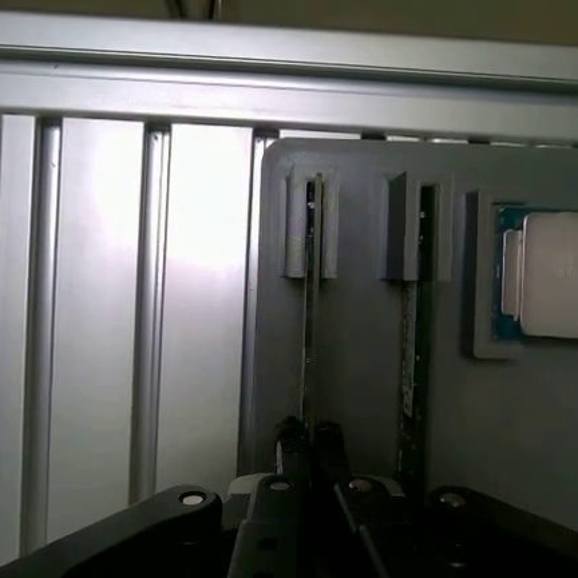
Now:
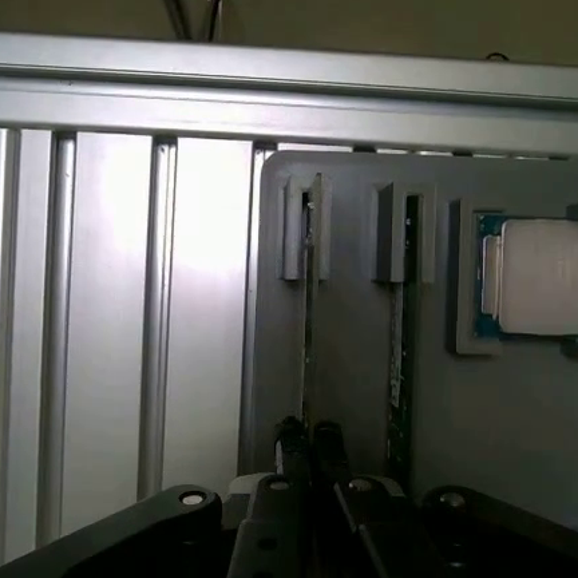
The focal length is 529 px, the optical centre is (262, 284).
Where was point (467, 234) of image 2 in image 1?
[485, 228]
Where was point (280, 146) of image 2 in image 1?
[282, 133]
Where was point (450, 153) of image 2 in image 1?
[465, 140]
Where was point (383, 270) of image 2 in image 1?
[394, 268]
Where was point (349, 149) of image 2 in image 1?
[357, 136]
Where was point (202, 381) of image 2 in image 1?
[198, 387]
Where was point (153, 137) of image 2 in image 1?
[145, 123]
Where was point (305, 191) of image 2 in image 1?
[310, 182]
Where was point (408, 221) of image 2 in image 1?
[423, 214]
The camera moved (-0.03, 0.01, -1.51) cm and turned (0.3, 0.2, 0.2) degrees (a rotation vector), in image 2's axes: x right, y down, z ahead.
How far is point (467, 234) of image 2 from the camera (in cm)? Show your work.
In image 1: (485, 228)
Lens distortion: small
With the camera's turn undone = (485, 228) rotated by (-0.3, -0.2, -0.2) degrees = (483, 230)
Shift in x = 483 - 467 = 16 px
Pixels from centre = 483 - 262 = 221 px
Depth = (focal length × move right - pixels from centre × move ahead) / shift = (529 × (-0.03) - 221 × (-1.51)) / 16 = (-15.87 - (-333.71)) / 16 = 317.84 / 16 = 19.9 cm
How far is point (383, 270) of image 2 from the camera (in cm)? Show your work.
In image 1: (394, 268)
Lens distortion: small
With the camera's turn undone = (394, 268) rotated by (-0.3, -0.2, -0.2) degrees = (392, 270)
Shift in x = 392 - 383 = 9 px, too small to triangulate
Estimated depth ≈ 18.9 cm
